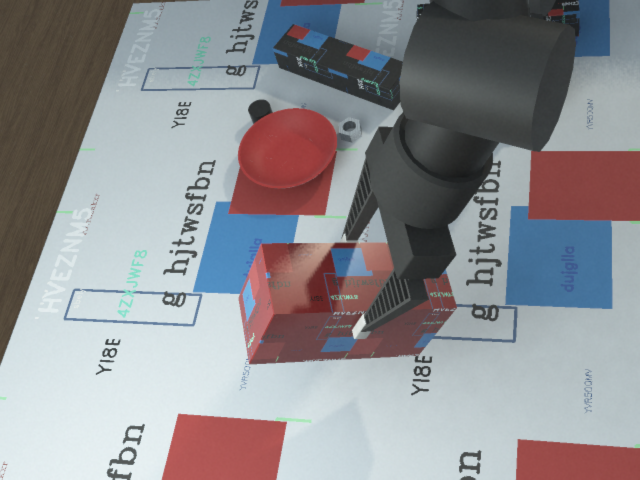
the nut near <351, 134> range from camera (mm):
1120
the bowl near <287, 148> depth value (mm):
1140
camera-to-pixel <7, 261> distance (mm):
2082
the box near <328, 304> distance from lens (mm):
777
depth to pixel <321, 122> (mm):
1131
